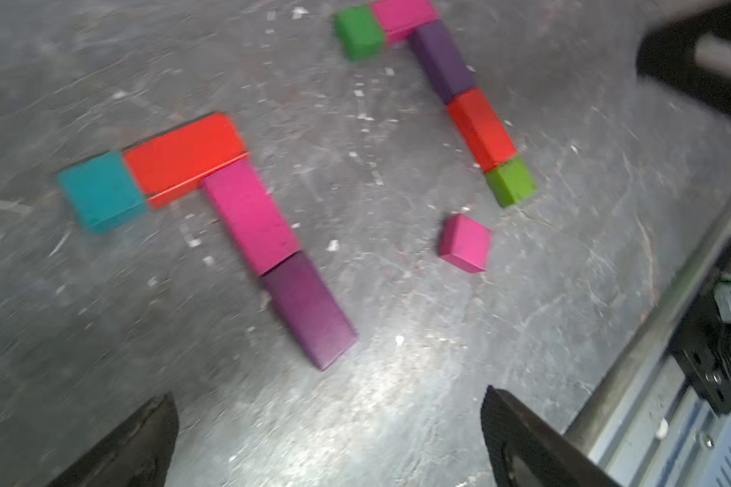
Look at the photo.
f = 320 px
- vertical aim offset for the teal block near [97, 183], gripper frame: 1.4in up
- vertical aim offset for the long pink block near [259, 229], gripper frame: 0.3in up
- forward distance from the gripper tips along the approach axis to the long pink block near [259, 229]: 4.0in
